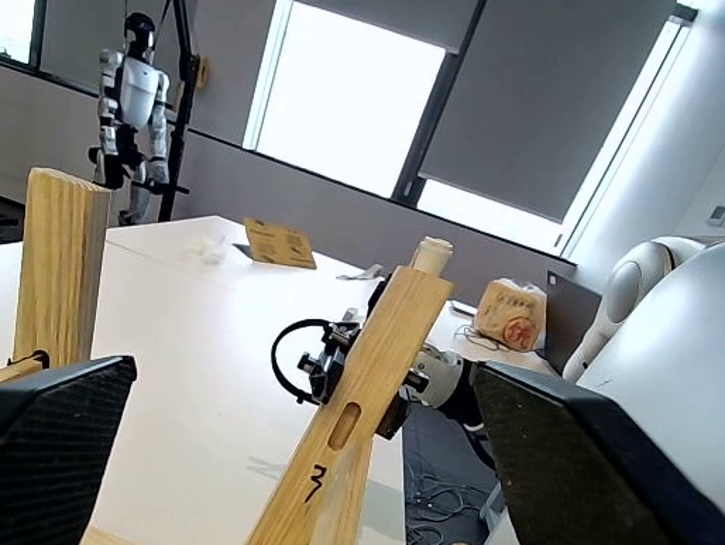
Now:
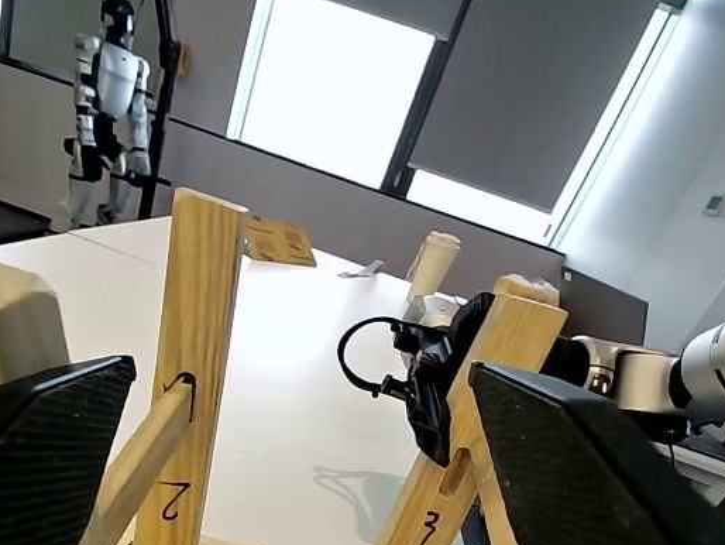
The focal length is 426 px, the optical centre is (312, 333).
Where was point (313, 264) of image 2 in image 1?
[313, 267]
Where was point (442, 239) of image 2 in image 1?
[434, 244]
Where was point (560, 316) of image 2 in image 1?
[443, 293]
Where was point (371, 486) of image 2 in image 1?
hidden
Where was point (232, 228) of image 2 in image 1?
moved
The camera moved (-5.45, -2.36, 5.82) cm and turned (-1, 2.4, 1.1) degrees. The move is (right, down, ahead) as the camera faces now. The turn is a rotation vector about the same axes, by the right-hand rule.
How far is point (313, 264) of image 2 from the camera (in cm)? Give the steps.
Match in image 1: (313, 267)
Lens distortion: small
Corrected for the turn = (313, 267) rotated by (1, -2.4, -1.1) degrees = (294, 259)
Shift in x = 294 - 313 = -19 px
Pixels from centre = 294 - 312 = -18 px
Depth = (focal length * move right - pixels from centre * move ahead) / shift = (426 * (-5.45) - (-18) * 5.82) / (-19) = (-2321.7 - (-104.76)) / (-19) = -2216.94 / (-19) = 116.7 cm
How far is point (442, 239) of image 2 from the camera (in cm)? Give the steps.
Match in image 1: (434, 244)
Lens distortion: small
Corrected for the turn = (434, 244) rotated by (1, -2.4, -1.1) degrees = (414, 235)
Shift in x = 414 - 442 = -28 px
Pixels from centre = 414 - 312 = 102 px
Depth = (focal length * move right - pixels from centre * move ahead) / shift = (426 * (-5.45) - 102 * 5.82) / (-28) = (-2321.7 - 593.64) / (-28) = -2915.34 / (-28) = 104.1 cm
